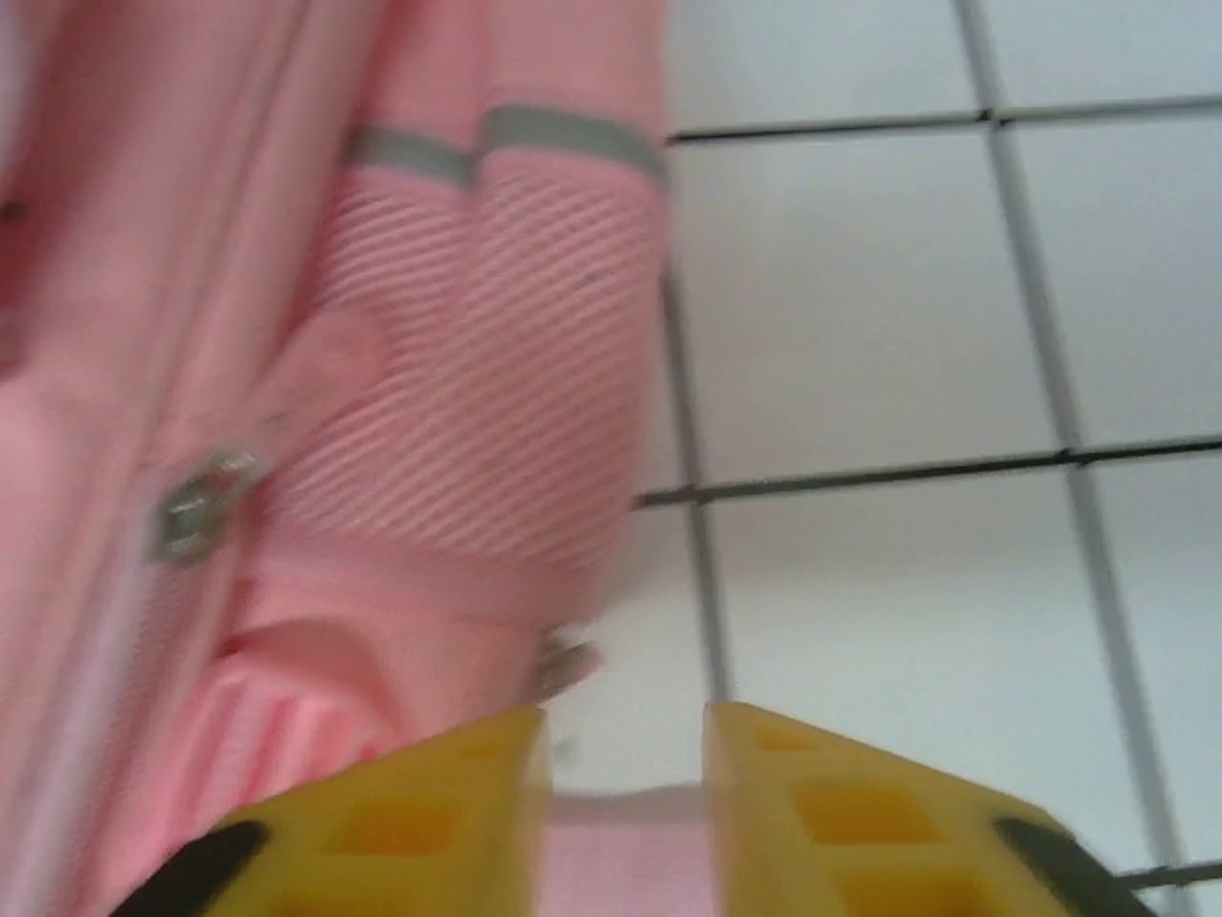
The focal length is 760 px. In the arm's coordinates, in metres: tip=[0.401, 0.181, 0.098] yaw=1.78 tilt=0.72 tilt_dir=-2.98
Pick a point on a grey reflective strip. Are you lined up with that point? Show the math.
Grey reflective strip: at (510, 125)
Where the gripper would land if lowered vertically: (613, 709)
Error right in the picture: about -0.018 m
Error up in the picture: about 0.108 m
Picture right, in the arm's axes = (cos(yaw), sin(yaw)) = (cos(1.78), sin(1.78)) = (-0.208, 0.978)
Picture up, in the arm's axes = (-sin(yaw), cos(yaw)) = (-0.978, -0.208)
Move = error right * picture right + error up * picture up = -0.018 * (-0.208, 0.978) + 0.108 * (-0.978, -0.208) = (-0.102, -0.040) m
New position = tip + move = (0.401, 0.181) + (-0.102, -0.040) = (0.299, 0.141) m
Distance to move = sqrt((-0.102)^2 + (-0.040)^2) = 0.110 m
Lined up (within 0.02 m)? 0.110 >= 0.02, so no
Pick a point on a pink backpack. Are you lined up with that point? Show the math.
Pink backpack: at (319, 467)
Where the gripper would land if lowered vertically: (613, 709)
Error right in the picture: about -0.050 m
Error up in the picture: about 0.043 m
Picture right, in the arm's axes = (cos(yaw), sin(yaw)) = (cos(1.78), sin(1.78)) = (-0.208, 0.978)
Picture up, in the arm's axes = (-sin(yaw), cos(yaw)) = (-0.978, -0.208)
Move = error right * picture right + error up * picture up = -0.050 * (-0.208, 0.978) + 0.043 * (-0.978, -0.208) = (-0.032, -0.058) m
New position = tip + move = (0.401, 0.181) + (-0.032, -0.058) = (0.369, 0.123) m
Distance to move = sqrt((-0.032)^2 + (-0.058)^2) = 0.066 m
Lined up (within 0.02 m)? 0.066 >= 0.02, so no
